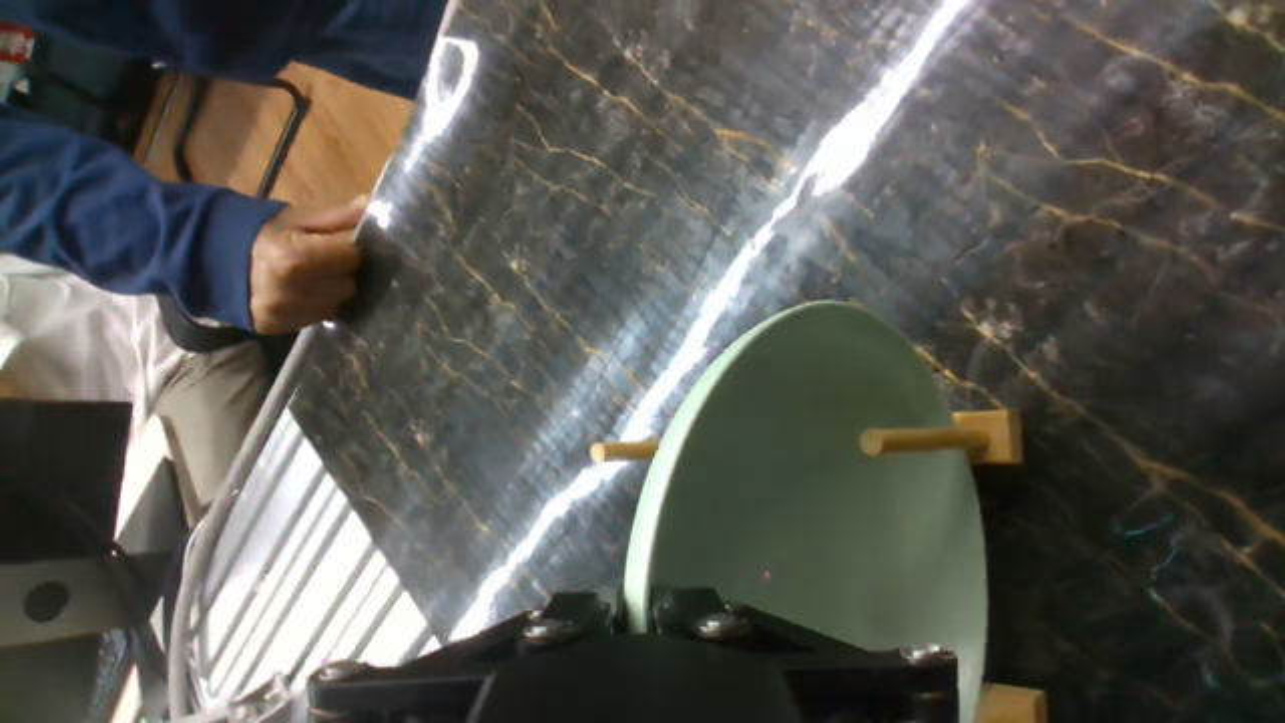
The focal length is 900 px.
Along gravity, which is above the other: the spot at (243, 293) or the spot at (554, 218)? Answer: The spot at (243, 293) is higher.
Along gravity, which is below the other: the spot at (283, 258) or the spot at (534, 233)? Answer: It's the spot at (534, 233).
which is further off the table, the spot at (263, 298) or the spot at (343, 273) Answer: The spot at (263, 298) is higher.
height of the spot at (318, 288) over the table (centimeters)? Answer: Its height is 3 centimeters.
